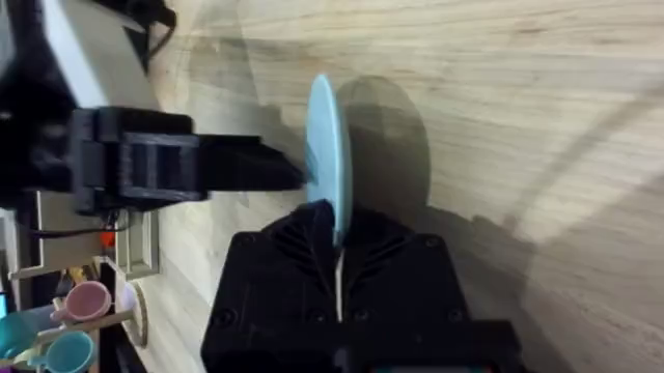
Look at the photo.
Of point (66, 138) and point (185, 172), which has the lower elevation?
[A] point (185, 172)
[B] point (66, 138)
A
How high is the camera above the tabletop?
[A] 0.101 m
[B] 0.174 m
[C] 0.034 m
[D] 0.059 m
B
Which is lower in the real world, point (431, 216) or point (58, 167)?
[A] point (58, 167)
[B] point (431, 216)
B
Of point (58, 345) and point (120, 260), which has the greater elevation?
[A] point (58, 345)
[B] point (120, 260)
A
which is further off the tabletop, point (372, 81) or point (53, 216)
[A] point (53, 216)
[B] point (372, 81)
A
